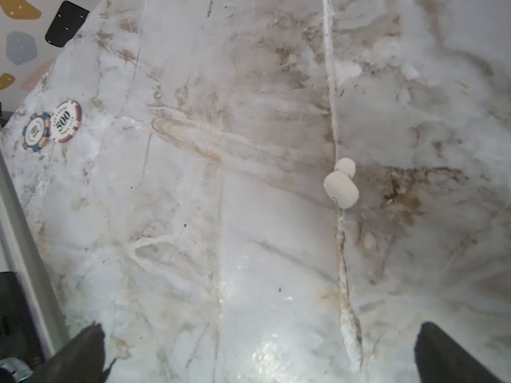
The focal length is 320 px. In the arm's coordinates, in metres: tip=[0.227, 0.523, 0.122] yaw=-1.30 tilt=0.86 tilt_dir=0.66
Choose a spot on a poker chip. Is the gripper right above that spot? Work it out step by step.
Poker chip: at (68, 113)
Spot straight below the gripper: (329, 309)
Offset right in the image ≈ -0.241 m
Offset up in the image ≈ 0.152 m
Image right, in the arm's axes = (cos(yaw), sin(yaw)) = (cos(-1.30), sin(-1.30)) = (0.267, -0.964)
Image up, in the arm's axes = (-sin(yaw), cos(yaw)) = (0.964, 0.267)
Move = offset right · image right + offset up · image up = -0.241 · (0.267, -0.964) + 0.152 · (0.964, 0.267) = (0.082, 0.273) m
New position = tip + move = (0.227, 0.523) + (0.082, 0.273) = (0.309, 0.796) m
Length of the move = √(0.082² + 0.273²) = 0.285 m
Lined up (within 0.02 m)? 0.285 ≥ 0.02, so no
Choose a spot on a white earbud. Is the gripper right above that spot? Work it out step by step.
White earbud: at (341, 188)
Spot straight below the gripper: (329, 309)
Offset right in the image ≈ 0.013 m
Offset up in the image ≈ 0.062 m
Image right, in the arm's axes = (cos(yaw), sin(yaw)) = (cos(-1.30), sin(-1.30)) = (0.267, -0.964)
Image up, in the arm's axes = (-sin(yaw), cos(yaw)) = (0.964, 0.267)
Move = offset right · image right + offset up · image up = 0.013 · (0.267, -0.964) + 0.062 · (0.964, 0.267) = (0.063, 0.004) m
New position = tip + move = (0.227, 0.523) + (0.063, 0.004) = (0.290, 0.527) m
Length of the move = √(0.063² + 0.004²) = 0.063 m
Lined up (within 0.02 m)? 0.063 ≥ 0.02, so no
